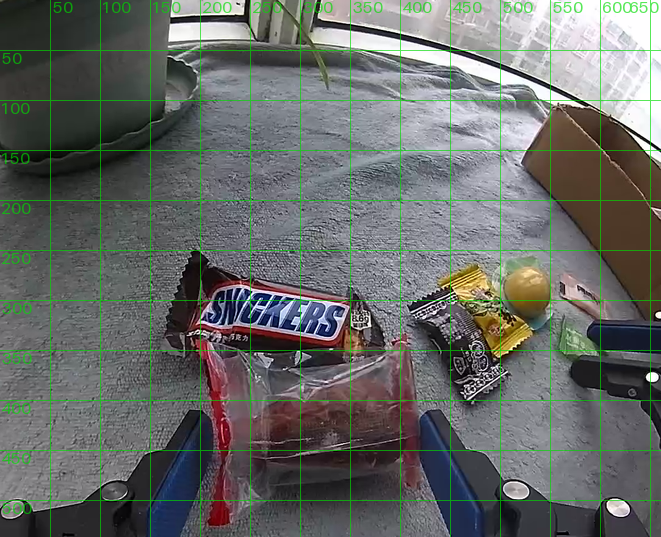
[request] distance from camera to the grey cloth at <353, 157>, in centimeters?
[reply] Approximately 21.8 centimeters
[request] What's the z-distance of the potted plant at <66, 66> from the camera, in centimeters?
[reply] Approximately 12.5 centimeters
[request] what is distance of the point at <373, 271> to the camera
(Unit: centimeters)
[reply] Approximately 16.8 centimeters
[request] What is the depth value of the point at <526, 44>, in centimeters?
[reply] Approximately 36.3 centimeters
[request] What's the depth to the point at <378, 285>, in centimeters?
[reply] Approximately 16.4 centimeters
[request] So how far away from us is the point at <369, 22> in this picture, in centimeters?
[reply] Approximately 33.4 centimeters
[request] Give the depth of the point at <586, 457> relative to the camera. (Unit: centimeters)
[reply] Approximately 13.1 centimeters
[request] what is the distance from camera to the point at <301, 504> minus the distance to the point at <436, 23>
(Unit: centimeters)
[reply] Approximately -23.7 centimeters
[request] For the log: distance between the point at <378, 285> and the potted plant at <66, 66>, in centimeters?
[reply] Approximately 18.2 centimeters
